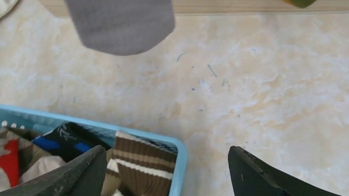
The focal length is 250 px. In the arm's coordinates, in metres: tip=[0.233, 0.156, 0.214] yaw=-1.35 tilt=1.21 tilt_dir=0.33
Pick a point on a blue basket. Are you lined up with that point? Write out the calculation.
Blue basket: at (26, 112)
Where the gripper would land if lowered vertically: (210, 179)
Offset right in the image ≈ -0.223 m
Offset up in the image ≈ 0.080 m
Image right, in the arm's axes = (cos(yaw), sin(yaw)) = (cos(-1.35), sin(-1.35)) = (0.219, -0.976)
Image up, in the arm's axes = (-sin(yaw), cos(yaw)) = (0.976, 0.219)
Move = offset right × image right + offset up × image up = -0.223 × (0.219, -0.976) + 0.080 × (0.976, 0.219) = (0.029, 0.235) m
New position = tip + move = (0.233, 0.156) + (0.029, 0.235) = (0.262, 0.391) m
Length of the move = √(0.029² + 0.235²) = 0.237 m
Lined up (within 0.02 m)? 0.237 ≥ 0.02, so no
